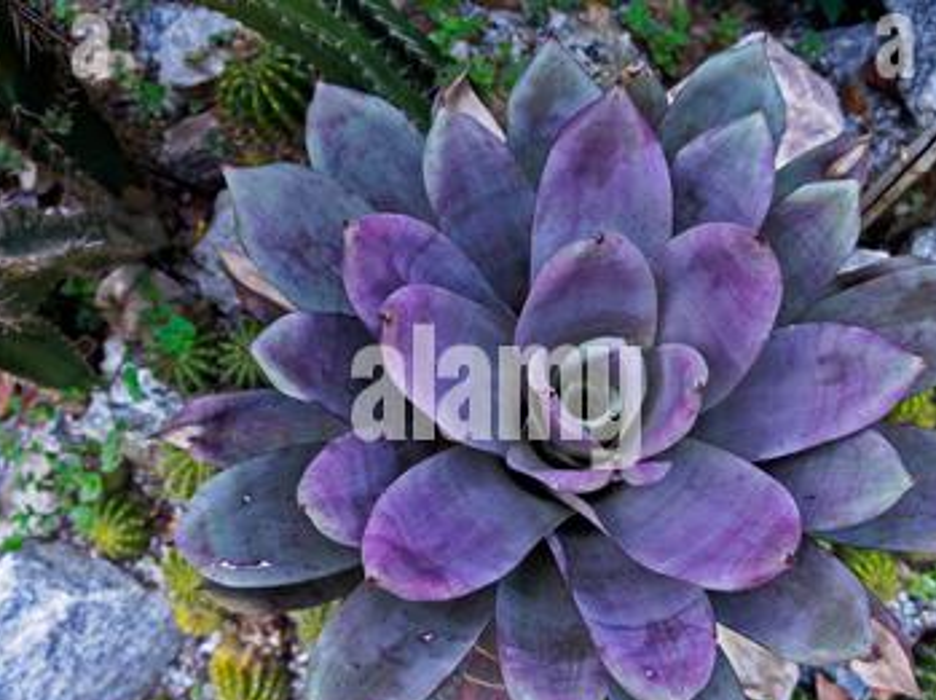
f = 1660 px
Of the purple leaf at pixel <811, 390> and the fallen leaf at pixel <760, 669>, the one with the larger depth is the fallen leaf.
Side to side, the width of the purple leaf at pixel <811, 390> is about 0.039 meters.
